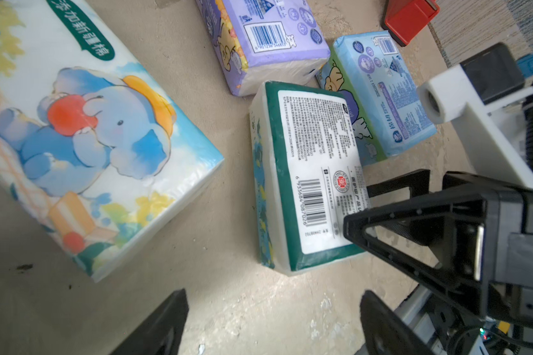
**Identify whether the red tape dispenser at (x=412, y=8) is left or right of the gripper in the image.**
Right.

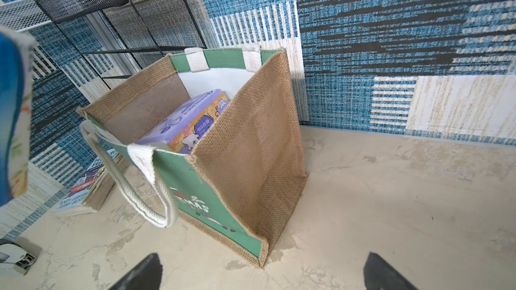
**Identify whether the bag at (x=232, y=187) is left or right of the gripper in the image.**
Left.

